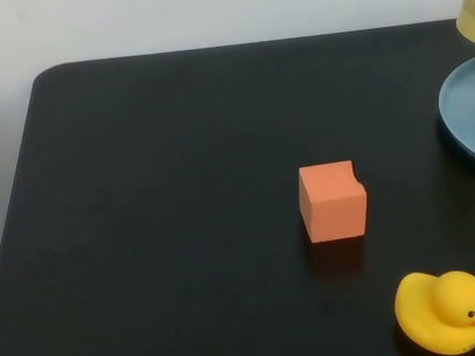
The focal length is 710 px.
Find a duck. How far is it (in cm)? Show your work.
Pixel: (442, 311)
Endpoints: (444, 274), (444, 354)
Span in pixels = 354 - 274 = 80 px
Real span ~ 4.3 cm
Distance from the camera = focal length * real span / span in pixels = 710 * 4.3 / 80 = 38.2 cm
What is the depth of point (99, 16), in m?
0.68
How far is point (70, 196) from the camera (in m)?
0.53
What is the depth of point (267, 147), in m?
0.56
